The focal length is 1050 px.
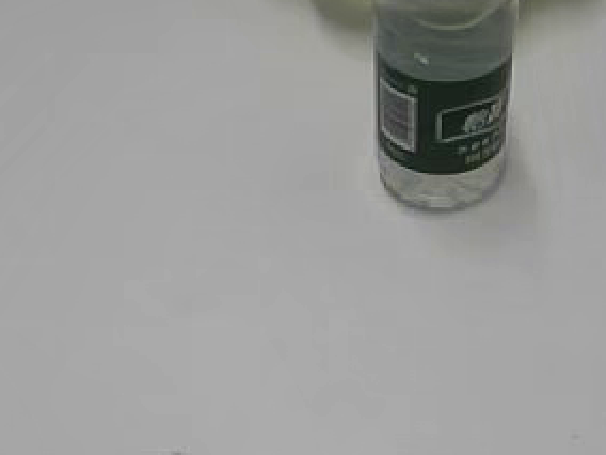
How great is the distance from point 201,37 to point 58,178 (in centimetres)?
11.9

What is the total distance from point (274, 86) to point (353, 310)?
152 millimetres

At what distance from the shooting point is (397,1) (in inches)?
15.81

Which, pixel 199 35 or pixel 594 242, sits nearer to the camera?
pixel 594 242

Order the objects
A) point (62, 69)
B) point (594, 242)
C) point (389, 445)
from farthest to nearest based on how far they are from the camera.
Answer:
point (62, 69), point (594, 242), point (389, 445)

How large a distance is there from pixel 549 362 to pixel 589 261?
0.189ft

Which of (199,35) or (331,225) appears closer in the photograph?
(331,225)

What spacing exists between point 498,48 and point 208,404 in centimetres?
18.0

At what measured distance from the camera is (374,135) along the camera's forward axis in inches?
19.98

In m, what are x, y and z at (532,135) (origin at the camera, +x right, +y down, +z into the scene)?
(0.111, -0.044, 0.500)

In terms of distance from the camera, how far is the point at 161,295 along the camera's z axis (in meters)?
0.449

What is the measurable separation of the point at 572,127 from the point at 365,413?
0.625 feet

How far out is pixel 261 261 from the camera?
18.02 inches

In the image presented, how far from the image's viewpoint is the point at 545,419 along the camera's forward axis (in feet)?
1.287

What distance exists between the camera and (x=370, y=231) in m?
0.465

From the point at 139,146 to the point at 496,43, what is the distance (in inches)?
7.40

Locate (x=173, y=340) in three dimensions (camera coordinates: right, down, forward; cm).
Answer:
(-5.2, 4.6, 43.2)

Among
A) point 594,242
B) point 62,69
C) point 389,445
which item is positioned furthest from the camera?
point 62,69

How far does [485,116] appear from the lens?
434 millimetres

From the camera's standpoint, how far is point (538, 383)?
15.89 inches

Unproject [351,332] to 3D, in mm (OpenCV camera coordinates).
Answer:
(20, 43, 428)

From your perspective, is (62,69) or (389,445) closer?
(389,445)

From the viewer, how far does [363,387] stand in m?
0.409
